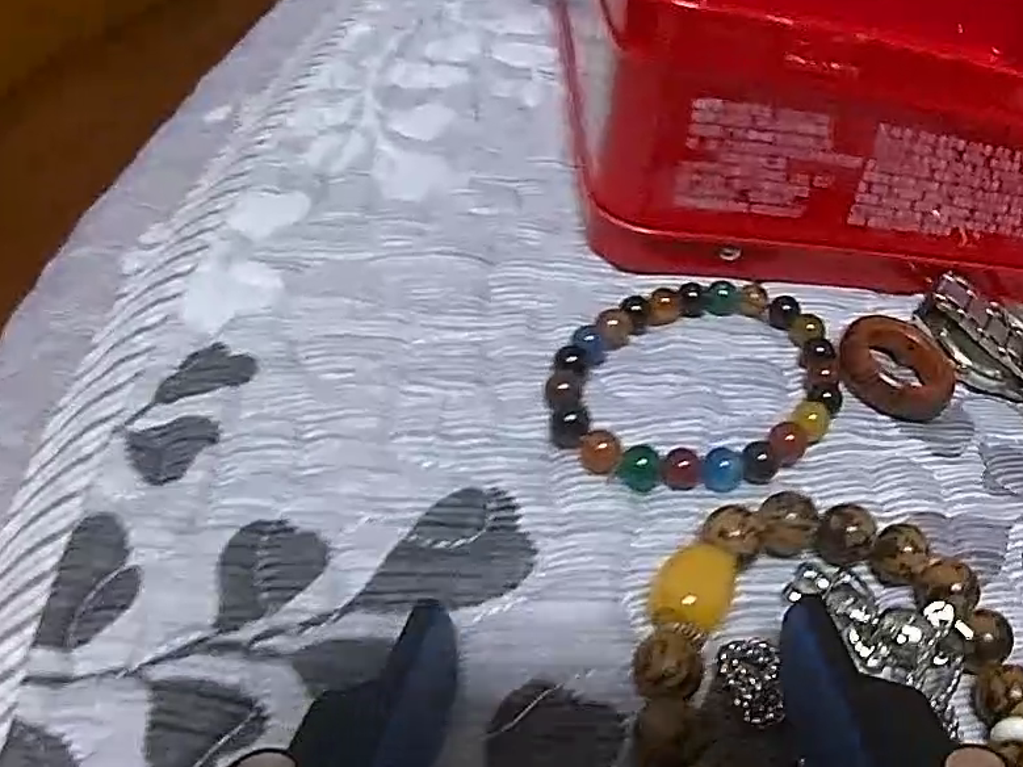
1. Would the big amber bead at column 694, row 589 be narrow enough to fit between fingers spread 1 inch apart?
yes
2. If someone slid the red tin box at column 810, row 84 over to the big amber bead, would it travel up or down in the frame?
down
